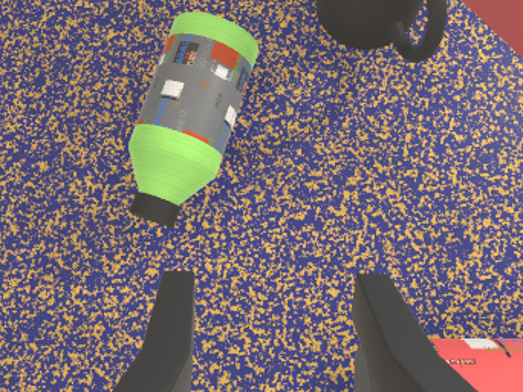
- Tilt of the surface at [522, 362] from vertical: 44 degrees
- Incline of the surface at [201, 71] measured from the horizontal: 10 degrees
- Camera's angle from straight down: 11 degrees
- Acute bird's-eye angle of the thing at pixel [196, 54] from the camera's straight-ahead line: 20 degrees
